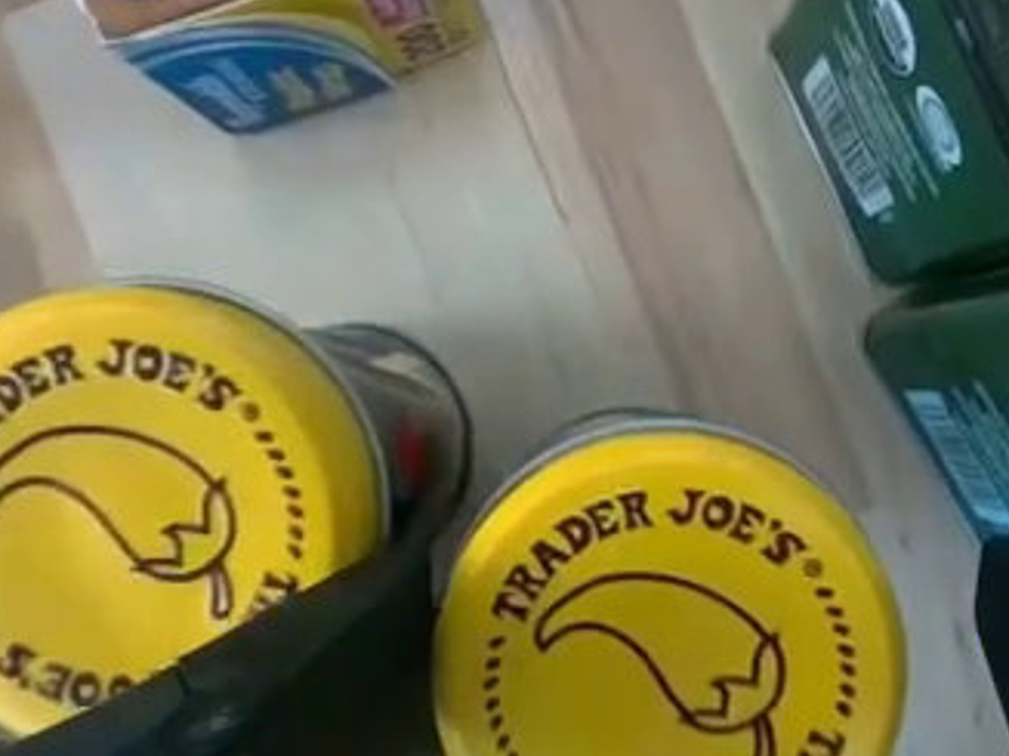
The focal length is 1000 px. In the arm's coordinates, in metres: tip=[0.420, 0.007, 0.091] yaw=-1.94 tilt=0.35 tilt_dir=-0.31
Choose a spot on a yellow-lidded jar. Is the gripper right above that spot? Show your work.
Yellow-lidded jar: pixel (664, 652)
Where the gripper would land: (698, 580)
Gap right in the image ≈ -0.004 m
Gap up in the image ≈ -0.006 m
Image right, in the arm's axes = (cos(yaw), sin(yaw)) = (cos(-1.94), sin(-1.94)) = (-0.361, -0.933)
Image up, in the arm's axes = (-sin(yaw), cos(yaw)) = (0.933, -0.361)
Move = gap right × image right + gap up × image up = -0.004 × (-0.361, -0.933) + (-0.006) × (0.933, -0.361) = (-0.004, 0.006) m
Target = tip + move = (0.420, 0.007) + (-0.004, 0.006) = (0.416, 0.013) m
Length of the move = √((-0.004)² + 0.006²) = 0.007 m
Lined up (within 0.02 m)? 0.007 < 0.02, so yes
